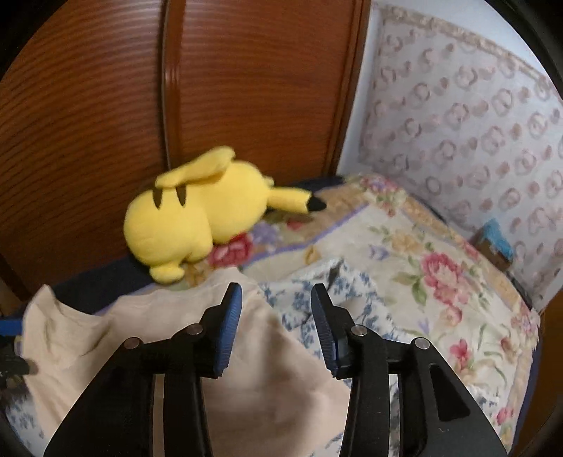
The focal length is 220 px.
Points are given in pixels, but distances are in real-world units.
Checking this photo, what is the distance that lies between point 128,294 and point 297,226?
48.3 centimetres

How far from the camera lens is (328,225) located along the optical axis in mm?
648

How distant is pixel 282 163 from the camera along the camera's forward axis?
790 millimetres

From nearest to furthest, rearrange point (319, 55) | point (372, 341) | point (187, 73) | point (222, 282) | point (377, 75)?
1. point (372, 341)
2. point (222, 282)
3. point (187, 73)
4. point (319, 55)
5. point (377, 75)

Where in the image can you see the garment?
(169, 334)

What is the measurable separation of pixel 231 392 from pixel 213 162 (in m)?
0.46

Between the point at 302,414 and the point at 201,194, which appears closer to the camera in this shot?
the point at 302,414

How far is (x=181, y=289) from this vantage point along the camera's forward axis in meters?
0.46

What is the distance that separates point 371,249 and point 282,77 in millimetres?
630

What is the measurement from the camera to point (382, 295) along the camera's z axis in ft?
1.77

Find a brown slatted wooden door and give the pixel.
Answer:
(105, 105)

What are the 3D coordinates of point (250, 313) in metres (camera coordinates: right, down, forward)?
(-0.020, 0.063, 0.162)

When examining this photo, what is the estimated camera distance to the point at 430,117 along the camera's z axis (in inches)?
43.99

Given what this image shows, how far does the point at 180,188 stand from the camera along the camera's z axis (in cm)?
47.5

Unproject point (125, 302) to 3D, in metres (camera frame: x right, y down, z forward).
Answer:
(-0.123, 0.057, 0.140)

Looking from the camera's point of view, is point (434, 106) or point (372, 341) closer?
point (372, 341)

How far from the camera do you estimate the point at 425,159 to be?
1.30m

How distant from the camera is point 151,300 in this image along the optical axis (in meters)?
0.15

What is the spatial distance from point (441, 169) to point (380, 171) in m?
0.56

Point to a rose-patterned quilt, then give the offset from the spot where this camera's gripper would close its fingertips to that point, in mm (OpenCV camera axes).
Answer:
(440, 281), offset (582, 136, 463)
